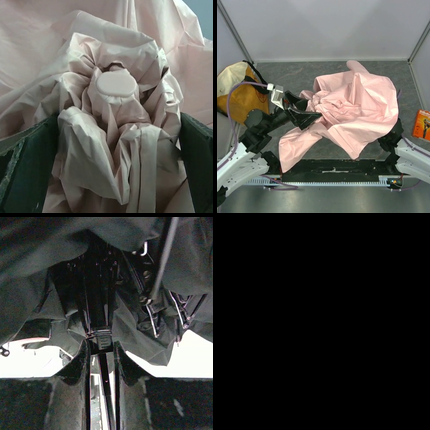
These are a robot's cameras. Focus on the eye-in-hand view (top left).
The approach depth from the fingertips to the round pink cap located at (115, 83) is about 1 cm.
